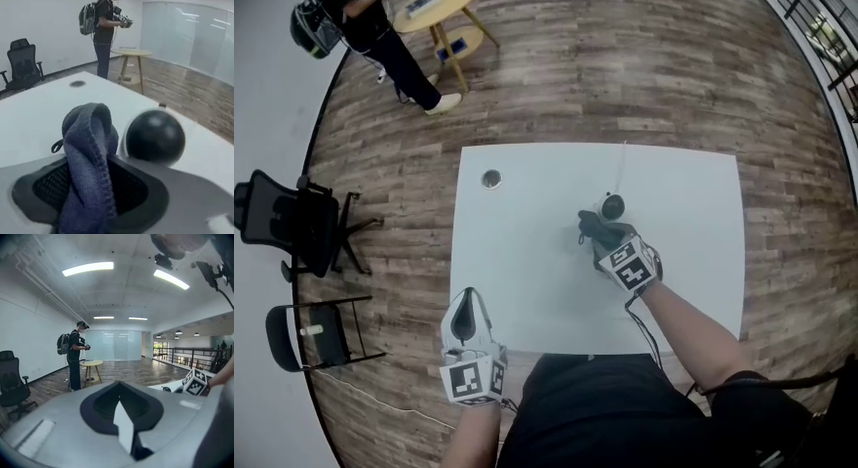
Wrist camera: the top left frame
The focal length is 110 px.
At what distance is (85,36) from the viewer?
2248 millimetres

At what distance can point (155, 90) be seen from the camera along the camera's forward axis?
1889 millimetres

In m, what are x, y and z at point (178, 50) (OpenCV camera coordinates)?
(2.161, -2.111, 3.091)

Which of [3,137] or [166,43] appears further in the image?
[166,43]

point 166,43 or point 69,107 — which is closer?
point 69,107

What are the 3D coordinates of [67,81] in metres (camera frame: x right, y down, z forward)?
(-0.190, -0.137, 0.373)

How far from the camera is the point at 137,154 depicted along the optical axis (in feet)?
0.334

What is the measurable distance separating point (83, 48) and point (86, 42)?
0.194 meters

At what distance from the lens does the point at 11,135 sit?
0.169 meters

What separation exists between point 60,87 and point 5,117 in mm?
206

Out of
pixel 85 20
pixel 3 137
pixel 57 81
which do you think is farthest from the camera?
pixel 85 20

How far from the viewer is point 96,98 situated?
0.990ft

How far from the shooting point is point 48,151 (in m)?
0.166

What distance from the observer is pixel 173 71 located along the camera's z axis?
109.55 inches

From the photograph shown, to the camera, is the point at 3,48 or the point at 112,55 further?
the point at 112,55

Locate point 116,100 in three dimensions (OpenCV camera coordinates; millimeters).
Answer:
(0, -45, 302)

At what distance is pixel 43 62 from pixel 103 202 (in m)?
2.705

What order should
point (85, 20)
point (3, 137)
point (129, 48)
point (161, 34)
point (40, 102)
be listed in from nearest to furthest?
point (3, 137)
point (40, 102)
point (85, 20)
point (129, 48)
point (161, 34)

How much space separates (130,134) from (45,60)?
2683 mm

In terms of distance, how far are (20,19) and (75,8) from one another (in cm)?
129.2

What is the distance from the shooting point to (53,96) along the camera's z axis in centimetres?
29.3

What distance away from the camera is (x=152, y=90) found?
188.1 centimetres

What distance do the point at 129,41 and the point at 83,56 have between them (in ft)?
6.115
